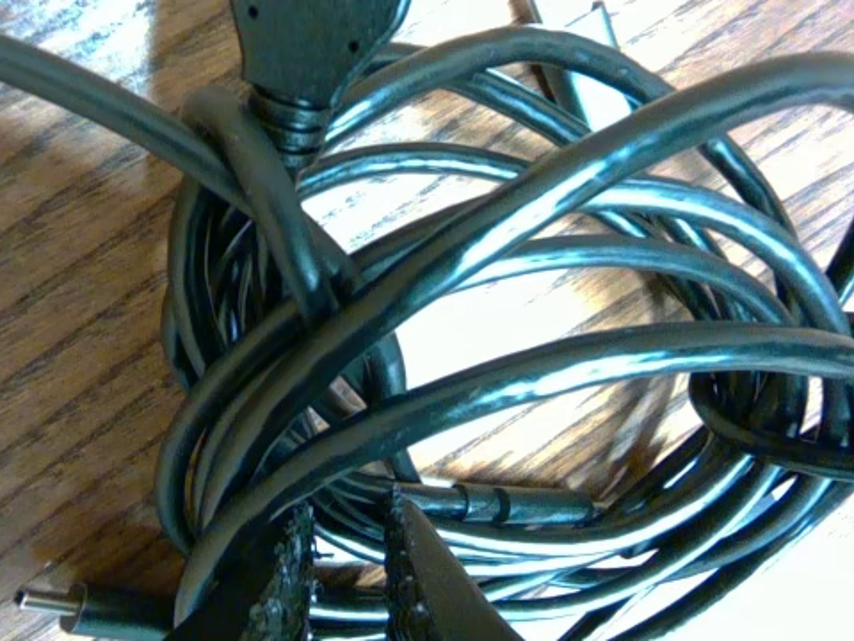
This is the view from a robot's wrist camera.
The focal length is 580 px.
Q: Please tell me how far I should go up or down in the gripper frame to center on the small connector at 105,613. Answer in cm.
A: 0.7 down
Q: Relative to the gripper, is the small connector at 105,613 on the left?
A: yep
